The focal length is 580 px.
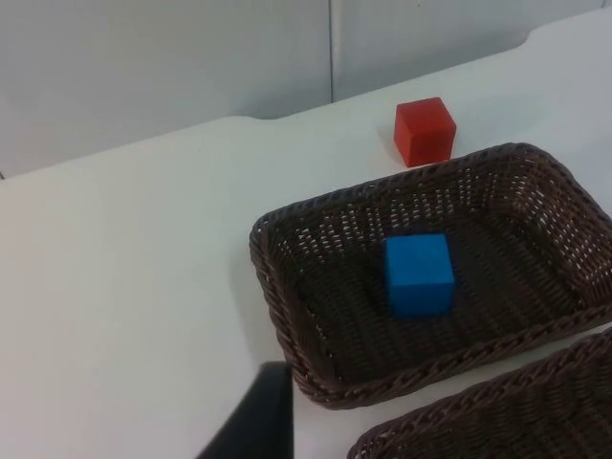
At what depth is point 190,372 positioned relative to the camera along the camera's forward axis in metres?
0.499

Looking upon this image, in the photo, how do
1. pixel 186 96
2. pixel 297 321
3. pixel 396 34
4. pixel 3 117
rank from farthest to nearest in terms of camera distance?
pixel 396 34, pixel 186 96, pixel 3 117, pixel 297 321

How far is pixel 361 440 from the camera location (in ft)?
1.302

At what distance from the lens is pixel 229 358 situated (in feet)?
1.659

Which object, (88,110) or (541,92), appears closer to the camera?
(88,110)

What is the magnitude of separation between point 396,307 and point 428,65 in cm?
40.7

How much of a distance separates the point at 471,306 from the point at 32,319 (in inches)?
15.52

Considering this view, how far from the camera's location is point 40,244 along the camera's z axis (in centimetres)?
59.6

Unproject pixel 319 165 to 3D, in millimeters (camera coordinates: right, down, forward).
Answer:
(11, -82, 645)

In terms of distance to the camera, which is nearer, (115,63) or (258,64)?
(115,63)

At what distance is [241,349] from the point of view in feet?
1.672

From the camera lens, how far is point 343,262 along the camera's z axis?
54.6 centimetres

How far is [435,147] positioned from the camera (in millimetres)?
620

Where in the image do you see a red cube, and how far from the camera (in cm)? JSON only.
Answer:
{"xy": [425, 131], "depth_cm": 60.2}

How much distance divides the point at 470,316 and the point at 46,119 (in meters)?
0.472

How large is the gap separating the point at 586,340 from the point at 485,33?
478 mm

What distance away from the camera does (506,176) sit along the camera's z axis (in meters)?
0.556

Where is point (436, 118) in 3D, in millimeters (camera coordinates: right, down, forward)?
(132, -127, 613)

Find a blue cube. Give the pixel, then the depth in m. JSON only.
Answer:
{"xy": [419, 273], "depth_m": 0.468}
